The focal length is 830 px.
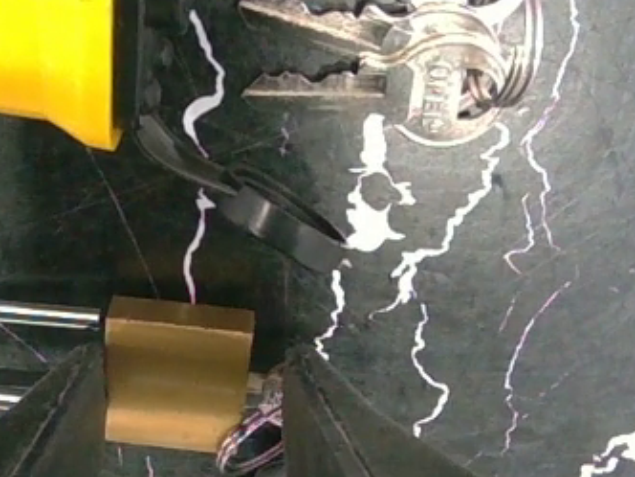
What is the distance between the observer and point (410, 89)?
13.2 cm

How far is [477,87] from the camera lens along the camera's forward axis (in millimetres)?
134

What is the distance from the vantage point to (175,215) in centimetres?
14.3

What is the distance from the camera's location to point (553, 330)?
0.164 meters

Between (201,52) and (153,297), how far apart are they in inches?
1.87

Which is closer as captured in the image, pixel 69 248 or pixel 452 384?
pixel 69 248

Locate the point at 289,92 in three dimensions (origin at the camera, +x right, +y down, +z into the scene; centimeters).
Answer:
(-0.5, -2.3, 13.2)

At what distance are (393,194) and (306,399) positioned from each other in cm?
4.4

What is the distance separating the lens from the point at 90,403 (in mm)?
123

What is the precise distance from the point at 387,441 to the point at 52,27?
0.063m

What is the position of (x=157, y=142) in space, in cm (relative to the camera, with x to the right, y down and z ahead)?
(-2.6, -1.6, 13.4)

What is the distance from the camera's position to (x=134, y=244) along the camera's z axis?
0.477 feet

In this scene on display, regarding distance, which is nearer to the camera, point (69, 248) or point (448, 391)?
point (69, 248)

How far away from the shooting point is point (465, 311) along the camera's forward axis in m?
0.159

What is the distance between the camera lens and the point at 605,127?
0.143 meters

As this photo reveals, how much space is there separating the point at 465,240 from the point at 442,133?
2.3 cm

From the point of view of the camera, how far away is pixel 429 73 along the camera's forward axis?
13.1 cm

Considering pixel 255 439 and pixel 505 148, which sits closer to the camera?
pixel 505 148

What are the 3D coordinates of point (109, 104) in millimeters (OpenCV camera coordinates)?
(-27, -17, 103)

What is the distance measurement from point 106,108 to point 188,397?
0.208 ft

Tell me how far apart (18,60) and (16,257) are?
0.054 m
